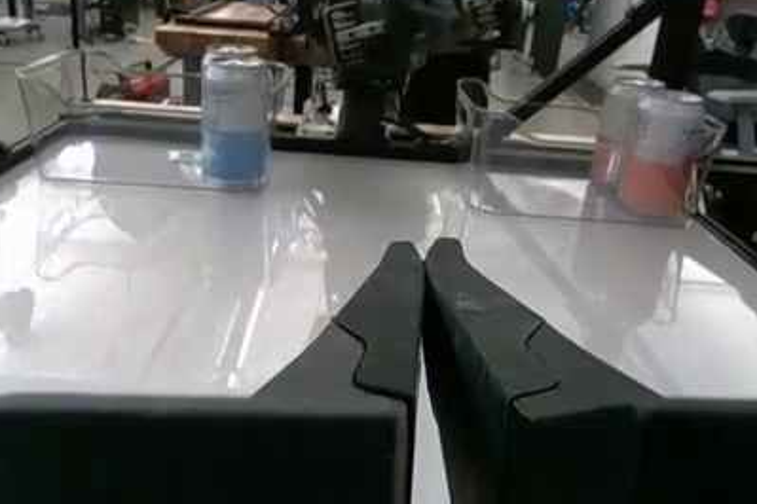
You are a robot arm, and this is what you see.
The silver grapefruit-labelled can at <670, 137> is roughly 6.3 centimetres across.
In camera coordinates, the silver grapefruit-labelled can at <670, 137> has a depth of 61.0 centimetres.
